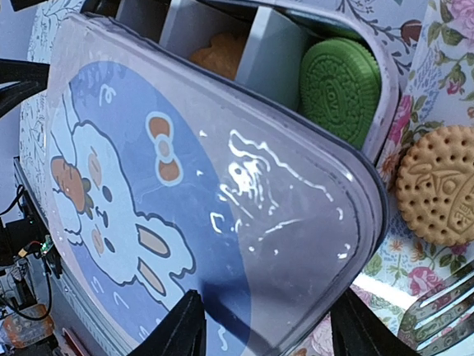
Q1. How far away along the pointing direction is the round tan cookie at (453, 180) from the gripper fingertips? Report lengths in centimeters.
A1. 1.5 centimeters

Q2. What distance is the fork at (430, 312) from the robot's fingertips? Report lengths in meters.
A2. 0.069 meters

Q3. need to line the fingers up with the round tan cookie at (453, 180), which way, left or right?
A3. right

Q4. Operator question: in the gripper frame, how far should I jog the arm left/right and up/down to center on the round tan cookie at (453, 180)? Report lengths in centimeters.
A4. right 7.0 centimeters / up 4.1 centimeters

